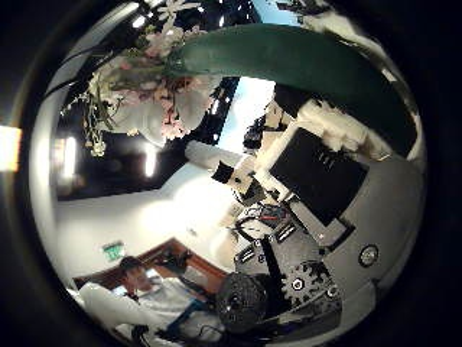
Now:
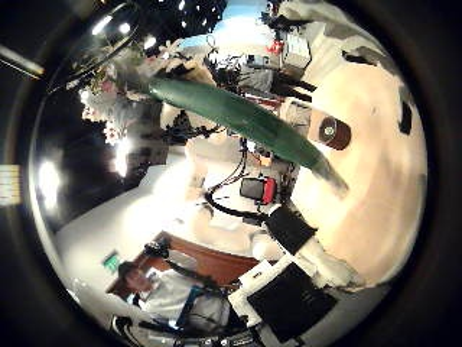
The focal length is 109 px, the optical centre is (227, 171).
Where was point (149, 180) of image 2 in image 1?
[172, 185]
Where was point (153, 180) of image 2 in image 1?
[176, 186]
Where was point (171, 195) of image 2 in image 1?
[190, 205]
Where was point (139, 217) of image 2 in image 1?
[154, 218]
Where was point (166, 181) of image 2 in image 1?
[189, 191]
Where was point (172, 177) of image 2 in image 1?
[195, 188]
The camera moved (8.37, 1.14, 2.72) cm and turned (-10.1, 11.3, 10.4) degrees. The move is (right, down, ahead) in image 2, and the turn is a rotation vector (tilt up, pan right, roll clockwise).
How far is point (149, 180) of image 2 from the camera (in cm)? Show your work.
In image 1: (172, 185)
Lens distortion: too large to triangulate
Depth by eye ≈ 237.4 cm
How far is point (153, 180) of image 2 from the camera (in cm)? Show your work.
In image 1: (176, 186)
Lens distortion: too large to triangulate
Depth by eye ≈ 238.4 cm
